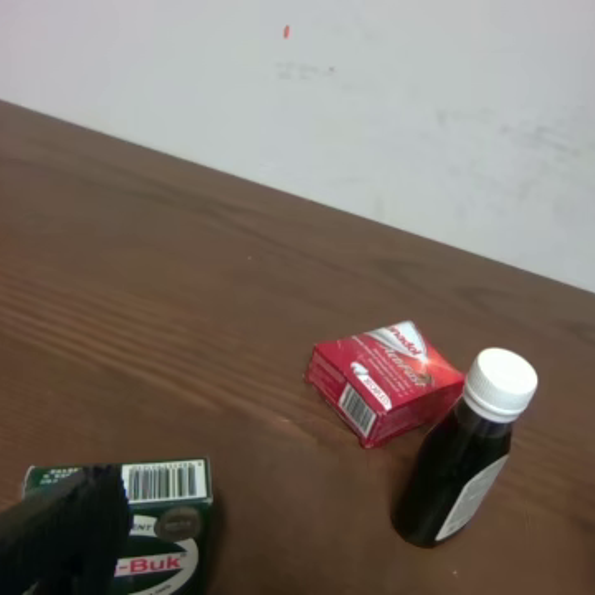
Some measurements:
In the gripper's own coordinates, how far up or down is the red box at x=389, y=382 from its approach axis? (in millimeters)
down by 120 millimeters

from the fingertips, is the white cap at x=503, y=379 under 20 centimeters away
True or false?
true

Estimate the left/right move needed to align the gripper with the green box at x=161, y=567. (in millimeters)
left by 84 millimeters

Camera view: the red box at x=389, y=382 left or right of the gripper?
right

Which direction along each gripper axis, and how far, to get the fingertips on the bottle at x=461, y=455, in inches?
right by 1.8 inches / down by 4.2 inches / forward by 5.0 inches

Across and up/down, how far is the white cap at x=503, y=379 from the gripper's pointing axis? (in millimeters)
right by 61 millimeters / down by 67 millimeters

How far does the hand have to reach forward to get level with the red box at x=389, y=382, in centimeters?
20.5 centimeters

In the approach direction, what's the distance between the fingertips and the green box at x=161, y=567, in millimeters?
75 millimeters

